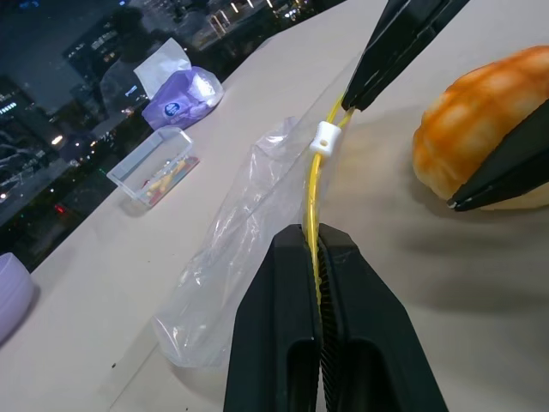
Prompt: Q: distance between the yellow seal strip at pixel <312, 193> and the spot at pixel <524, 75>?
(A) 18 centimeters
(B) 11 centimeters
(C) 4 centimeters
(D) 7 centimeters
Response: (B) 11 centimeters

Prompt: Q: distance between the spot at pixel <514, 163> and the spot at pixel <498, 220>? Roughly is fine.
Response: 6 centimeters.

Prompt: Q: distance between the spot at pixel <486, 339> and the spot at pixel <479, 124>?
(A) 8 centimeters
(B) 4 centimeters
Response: (A) 8 centimeters

